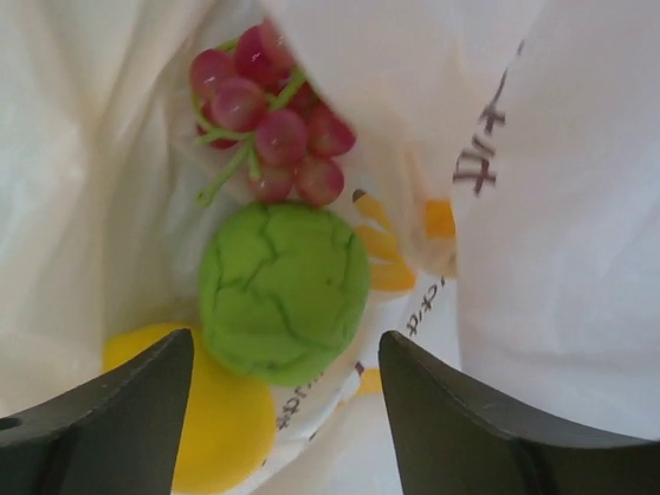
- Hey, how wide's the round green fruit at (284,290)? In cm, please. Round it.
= 7
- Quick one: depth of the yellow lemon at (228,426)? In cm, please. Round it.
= 20
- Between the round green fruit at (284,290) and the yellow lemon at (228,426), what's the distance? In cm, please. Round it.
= 7
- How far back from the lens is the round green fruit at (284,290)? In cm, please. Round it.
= 17
